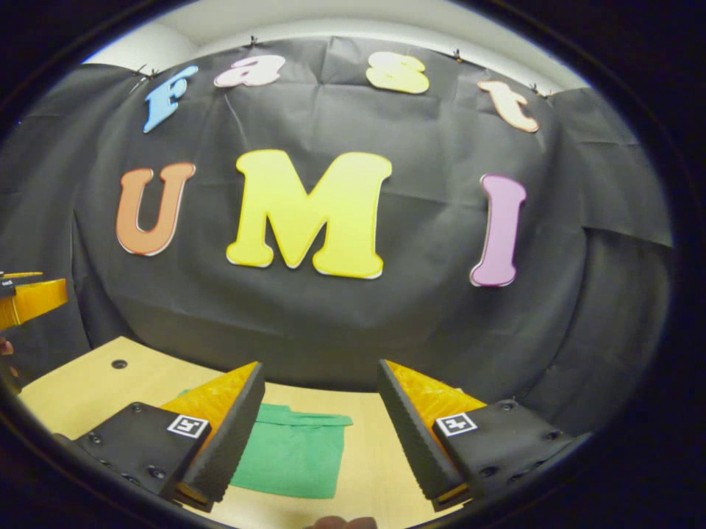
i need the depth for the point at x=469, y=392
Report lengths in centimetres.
about 58.2 centimetres
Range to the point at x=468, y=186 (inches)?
about 20.5 inches
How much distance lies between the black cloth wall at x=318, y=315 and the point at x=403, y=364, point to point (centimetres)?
about 27.3 centimetres
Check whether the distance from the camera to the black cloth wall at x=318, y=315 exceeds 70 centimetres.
no
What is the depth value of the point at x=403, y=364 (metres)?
about 0.557 metres
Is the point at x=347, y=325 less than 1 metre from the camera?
yes
